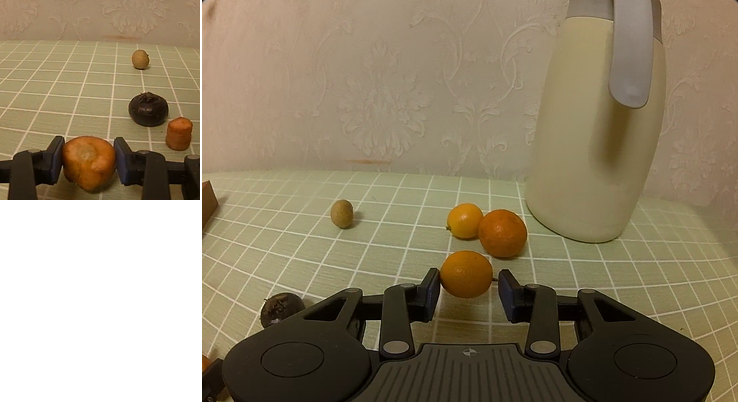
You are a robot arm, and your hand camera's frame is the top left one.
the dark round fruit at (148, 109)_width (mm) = 39
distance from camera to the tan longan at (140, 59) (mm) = 316
